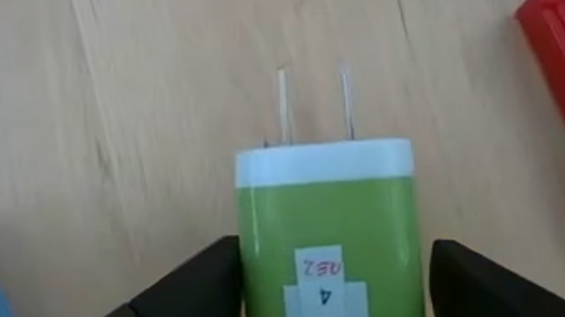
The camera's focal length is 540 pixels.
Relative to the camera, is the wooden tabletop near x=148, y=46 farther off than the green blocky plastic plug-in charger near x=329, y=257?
yes
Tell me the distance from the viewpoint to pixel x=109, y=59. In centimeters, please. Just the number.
13
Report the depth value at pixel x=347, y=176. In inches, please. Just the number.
4
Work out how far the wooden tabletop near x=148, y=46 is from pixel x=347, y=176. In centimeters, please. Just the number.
6
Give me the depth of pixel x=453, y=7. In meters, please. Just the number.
0.12
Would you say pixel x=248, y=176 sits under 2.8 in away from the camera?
no
